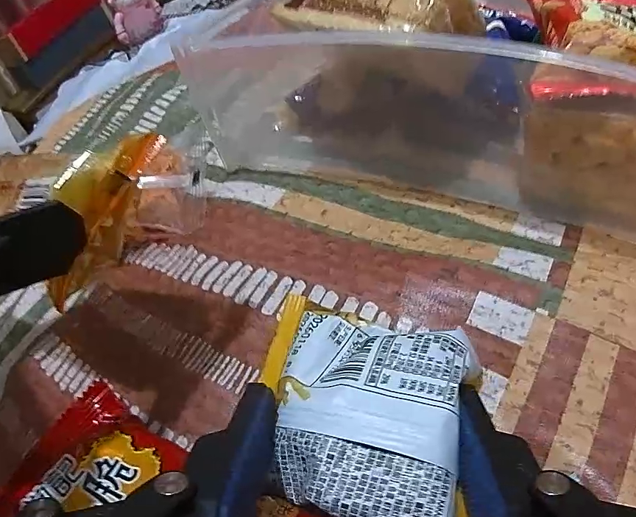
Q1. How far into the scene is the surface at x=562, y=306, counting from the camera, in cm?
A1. The surface at x=562, y=306 sits 13.3 centimetres from the camera.

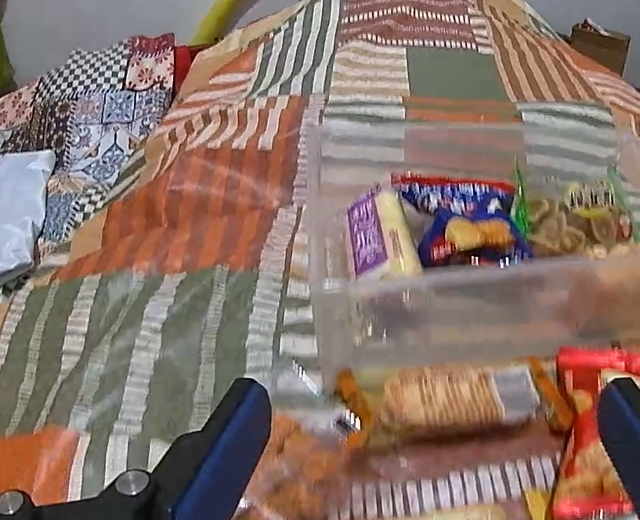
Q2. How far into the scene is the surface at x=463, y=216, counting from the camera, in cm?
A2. The surface at x=463, y=216 sits 28.3 centimetres from the camera.

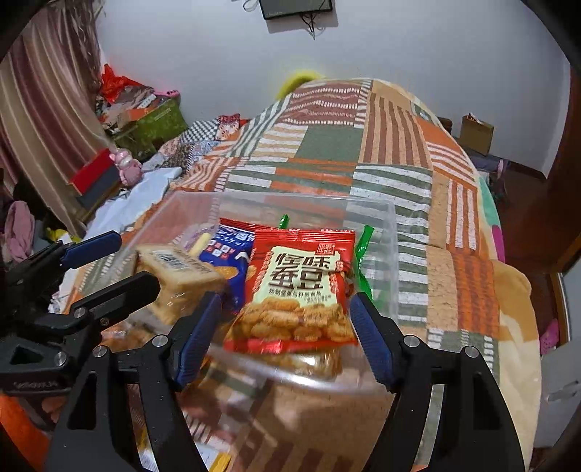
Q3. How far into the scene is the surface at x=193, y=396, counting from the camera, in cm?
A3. The surface at x=193, y=396 sits 15.1 centimetres from the camera.

